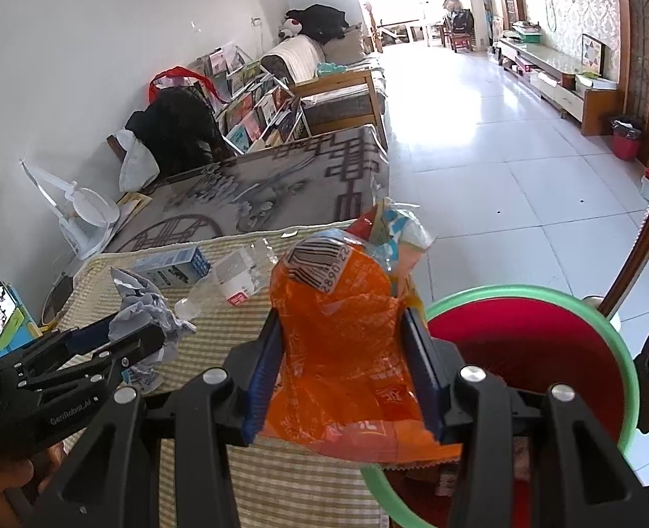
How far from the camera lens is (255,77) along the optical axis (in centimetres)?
165.0

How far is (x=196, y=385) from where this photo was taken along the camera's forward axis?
77 millimetres

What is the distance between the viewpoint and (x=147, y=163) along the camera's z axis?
2.850 feet

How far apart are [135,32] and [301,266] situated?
4.921 ft

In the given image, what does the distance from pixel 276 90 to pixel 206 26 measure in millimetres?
634

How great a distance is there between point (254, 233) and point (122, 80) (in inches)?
40.24

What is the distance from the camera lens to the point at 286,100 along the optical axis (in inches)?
69.67

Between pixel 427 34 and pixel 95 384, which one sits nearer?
pixel 95 384

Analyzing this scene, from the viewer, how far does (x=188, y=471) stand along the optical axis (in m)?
0.050

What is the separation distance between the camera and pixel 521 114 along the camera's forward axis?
6.386 feet

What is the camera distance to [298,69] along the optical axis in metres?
1.977

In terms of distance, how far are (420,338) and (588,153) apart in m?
2.237

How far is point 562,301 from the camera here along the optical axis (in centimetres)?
23.1

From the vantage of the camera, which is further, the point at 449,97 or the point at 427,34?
the point at 427,34

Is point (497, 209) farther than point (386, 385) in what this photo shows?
Yes

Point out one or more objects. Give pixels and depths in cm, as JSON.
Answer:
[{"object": "orange wrapper", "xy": [341, 350], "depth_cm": 12.1}]

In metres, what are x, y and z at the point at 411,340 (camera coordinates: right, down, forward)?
(0.030, 0.027, 0.104)

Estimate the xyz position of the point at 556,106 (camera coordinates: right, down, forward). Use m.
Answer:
(1.896, -1.251, 1.821)
